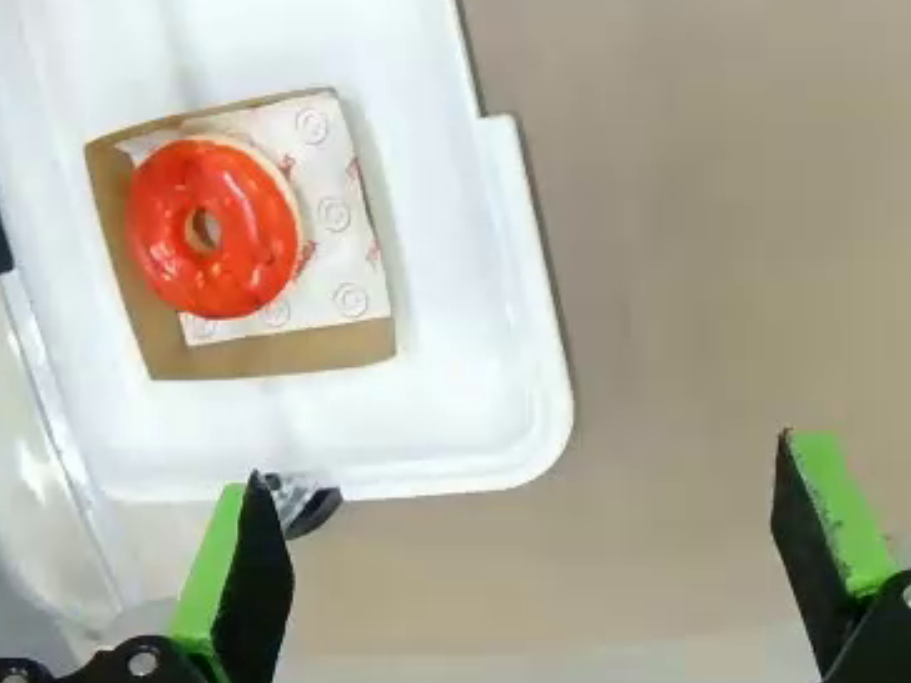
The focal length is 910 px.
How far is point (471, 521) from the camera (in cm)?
47.4
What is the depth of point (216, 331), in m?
0.464
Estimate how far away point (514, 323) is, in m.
0.420
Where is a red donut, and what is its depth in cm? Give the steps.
Location: (213, 223)
Edge pixels: (212, 136), (212, 316)
Span in the image = 316 - 136 = 180 px
Real span ~ 8.8 cm
Depth = focal length * real span / span in the image = 910 * 8.8 / 180 = 44.5 cm
